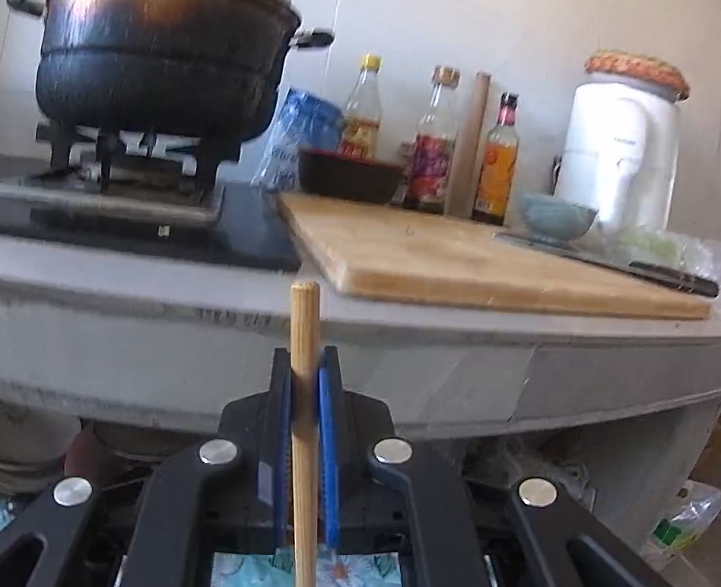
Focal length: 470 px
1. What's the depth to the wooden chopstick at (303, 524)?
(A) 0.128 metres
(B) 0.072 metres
(A)
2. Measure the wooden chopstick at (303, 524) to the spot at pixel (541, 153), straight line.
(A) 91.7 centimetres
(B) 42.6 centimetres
(A)
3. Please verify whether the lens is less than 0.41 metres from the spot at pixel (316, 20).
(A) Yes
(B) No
(B)
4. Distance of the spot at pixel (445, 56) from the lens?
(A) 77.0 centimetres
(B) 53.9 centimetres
(A)
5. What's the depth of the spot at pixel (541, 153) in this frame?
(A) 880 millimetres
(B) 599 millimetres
(A)
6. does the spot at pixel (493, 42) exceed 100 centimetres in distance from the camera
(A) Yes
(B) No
(B)
